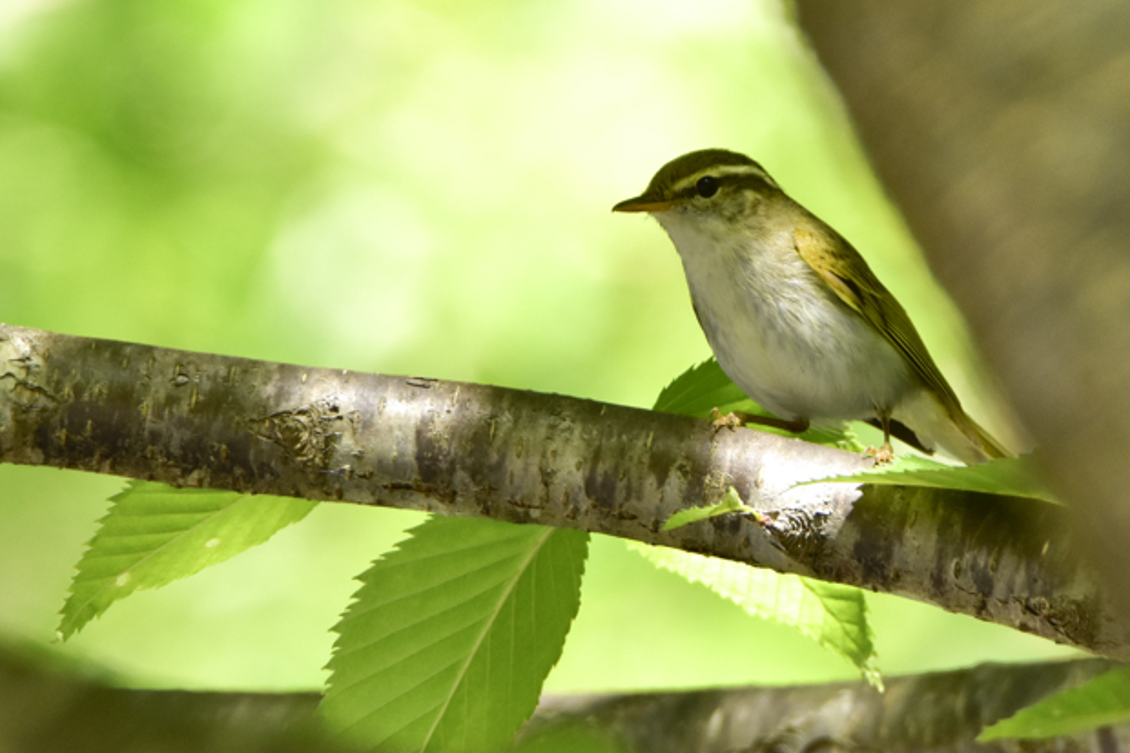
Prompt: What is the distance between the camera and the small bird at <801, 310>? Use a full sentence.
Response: The scene depth at the small bird at <801, 310> is 0.41 meters.

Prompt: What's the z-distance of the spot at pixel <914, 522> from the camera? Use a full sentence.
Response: The camera sees the spot at pixel <914, 522> at a depth of 0.25 meters.

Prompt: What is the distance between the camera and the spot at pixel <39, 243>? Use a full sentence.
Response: The spot at pixel <39, 243> lies at roughly 0.56 meters from the camera.

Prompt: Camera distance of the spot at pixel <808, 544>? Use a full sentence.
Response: The estimated depth of the spot at pixel <808, 544> from the camera is 0.26 meters.

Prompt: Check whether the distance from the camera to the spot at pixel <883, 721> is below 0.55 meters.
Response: Yes

